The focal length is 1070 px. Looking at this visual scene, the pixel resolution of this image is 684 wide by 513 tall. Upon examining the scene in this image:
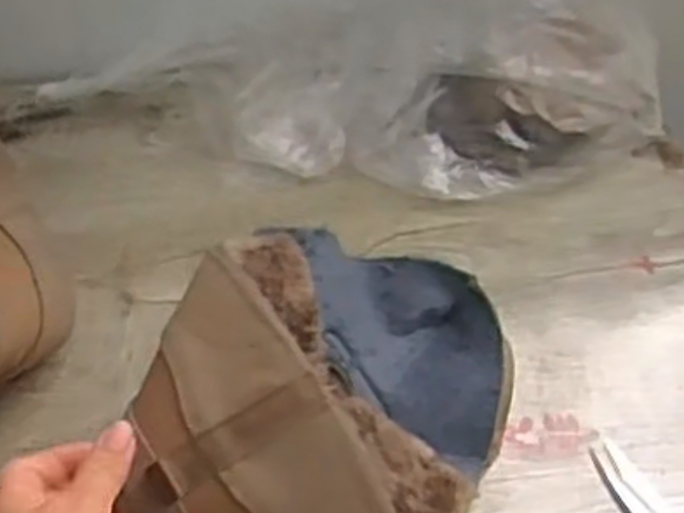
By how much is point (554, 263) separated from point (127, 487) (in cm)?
36.1

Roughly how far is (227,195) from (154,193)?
5.3 cm

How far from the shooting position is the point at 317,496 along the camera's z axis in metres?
0.51

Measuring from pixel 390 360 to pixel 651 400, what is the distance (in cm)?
15.7

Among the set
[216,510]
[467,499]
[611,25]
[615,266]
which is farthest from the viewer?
[611,25]

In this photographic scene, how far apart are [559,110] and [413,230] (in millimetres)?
132

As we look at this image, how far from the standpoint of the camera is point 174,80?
2.757 feet

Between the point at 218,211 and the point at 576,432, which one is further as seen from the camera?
the point at 218,211

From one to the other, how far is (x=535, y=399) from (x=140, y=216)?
0.30 metres

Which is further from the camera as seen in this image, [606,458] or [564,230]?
[564,230]

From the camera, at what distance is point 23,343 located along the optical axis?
56.0 cm

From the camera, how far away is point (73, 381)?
633 millimetres

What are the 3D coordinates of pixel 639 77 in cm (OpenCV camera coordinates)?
(22.4, -13.5, 83.1)

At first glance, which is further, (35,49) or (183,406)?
(35,49)

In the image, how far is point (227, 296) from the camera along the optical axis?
535 mm

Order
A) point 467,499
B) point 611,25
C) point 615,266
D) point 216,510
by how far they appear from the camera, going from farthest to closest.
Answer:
point 611,25, point 615,266, point 467,499, point 216,510

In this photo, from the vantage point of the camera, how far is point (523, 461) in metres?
0.61

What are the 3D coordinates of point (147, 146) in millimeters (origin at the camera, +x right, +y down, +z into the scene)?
(-146, -82, 801)

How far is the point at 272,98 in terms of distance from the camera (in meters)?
0.81

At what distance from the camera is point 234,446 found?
1.664 feet

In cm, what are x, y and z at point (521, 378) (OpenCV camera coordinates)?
(10.9, 7.5, 65.7)

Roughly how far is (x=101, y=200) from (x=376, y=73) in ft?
0.74

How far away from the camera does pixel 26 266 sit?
59.7 cm
